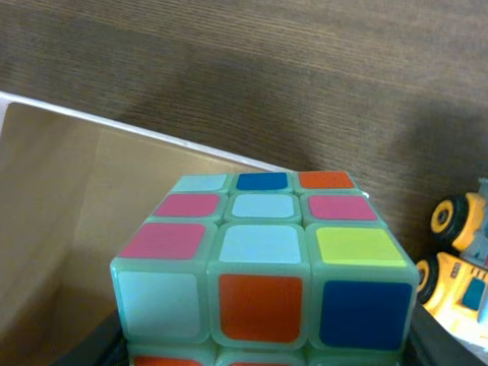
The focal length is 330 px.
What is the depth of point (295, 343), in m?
0.069
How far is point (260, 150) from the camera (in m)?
0.247
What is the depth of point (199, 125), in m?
0.252
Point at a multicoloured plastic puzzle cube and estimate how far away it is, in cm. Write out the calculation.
Pixel: (262, 264)
Opposite edges: (112, 271), (414, 266)
Apparent size = √((414 - 112)² + (271 - 266)²) = 302 px
Actual size ≈ 5.9 cm
Depth = focal length · actual size / apparent size = 330 · 5.9 / 302 = 6.4 cm
